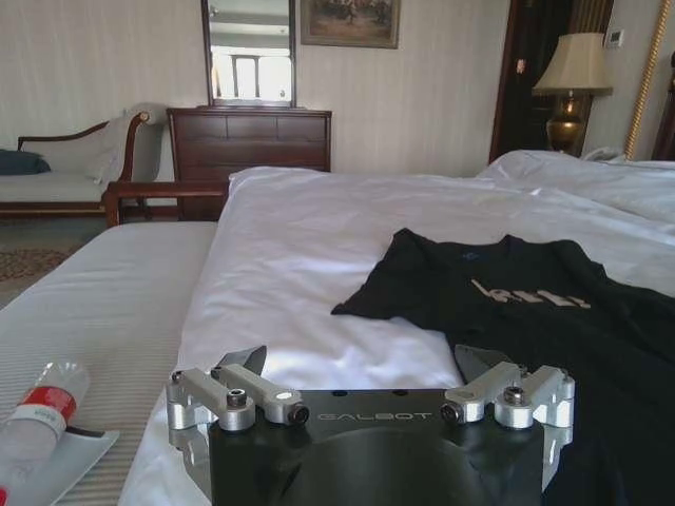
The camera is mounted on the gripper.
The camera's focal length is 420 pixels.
In camera coordinates, the spot at (25, 182) has a depth of 272 centimeters.
The vector from the spot at (232, 83) to the spot at (16, 278) has a length of 205 centimeters.
In camera coordinates, the spot at (587, 114) has a depth of 263 centimeters.
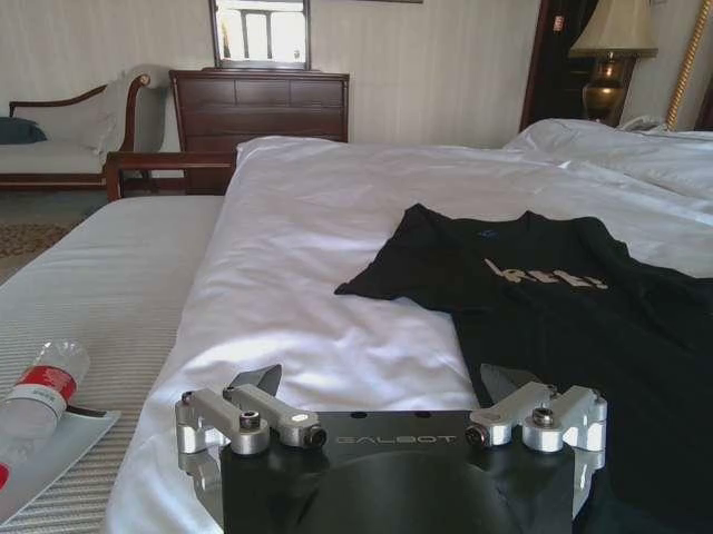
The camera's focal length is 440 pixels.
In camera coordinates, the spot at (237, 142) has a depth of 300 centimeters.
The vector from the spot at (88, 49) to the spot at (337, 356) has a length of 362 centimeters.
In camera coordinates, the spot at (630, 29) has a depth of 223 centimeters.
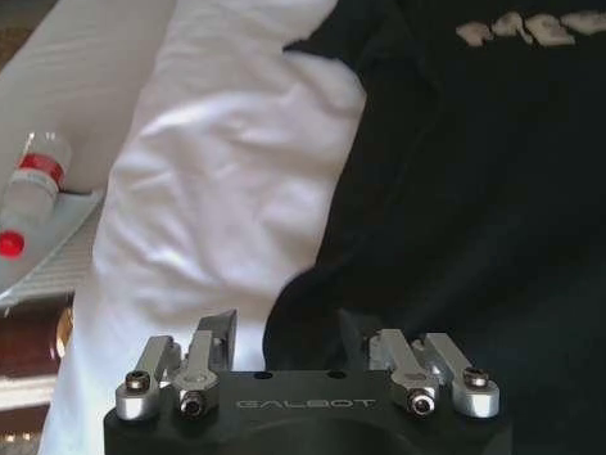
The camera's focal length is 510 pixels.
In camera coordinates, the spot at (207, 58) has a depth of 55 centimeters.
The vector from the spot at (290, 305) to the spot at (539, 279) has a length of 14 centimeters.
In camera coordinates, the spot at (144, 271) has a depth of 33 centimeters.
